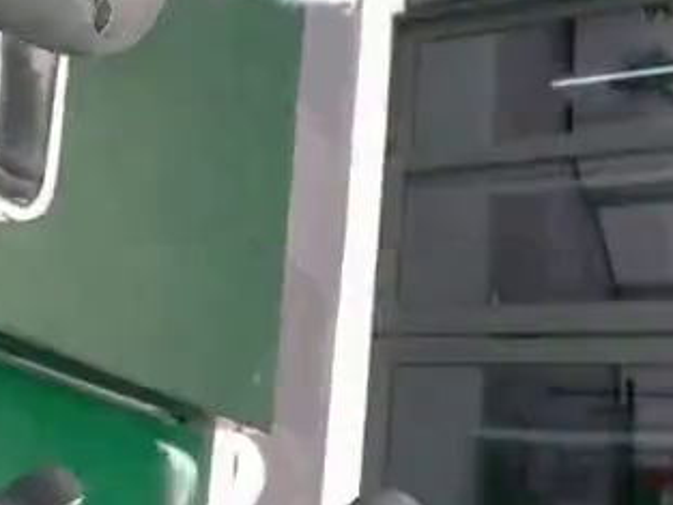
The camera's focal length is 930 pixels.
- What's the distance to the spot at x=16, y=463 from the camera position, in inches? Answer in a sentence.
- In this image, the depth of the spot at x=16, y=463 is roughly 20.6 inches.
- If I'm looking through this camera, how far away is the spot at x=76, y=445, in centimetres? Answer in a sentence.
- The camera sees the spot at x=76, y=445 at a depth of 57.8 centimetres.
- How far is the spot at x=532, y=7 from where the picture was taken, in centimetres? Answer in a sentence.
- The camera is separated from the spot at x=532, y=7 by 291.4 centimetres.
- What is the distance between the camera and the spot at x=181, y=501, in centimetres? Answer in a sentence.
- In this image, the depth of the spot at x=181, y=501 is roughly 69.1 centimetres.
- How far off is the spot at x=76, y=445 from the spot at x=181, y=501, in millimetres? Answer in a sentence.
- The 3D distance between the spot at x=181, y=501 and the spot at x=76, y=445 comes to 140 millimetres.
